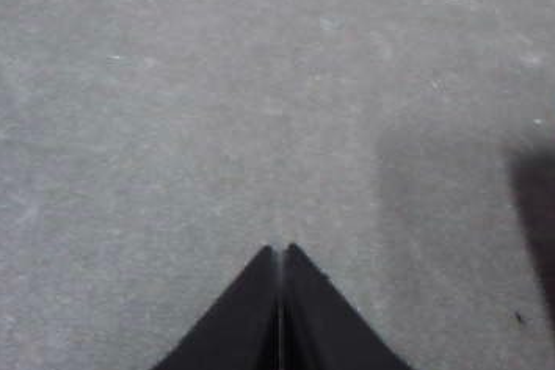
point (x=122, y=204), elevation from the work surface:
0.0 cm
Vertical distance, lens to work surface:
21.2 cm
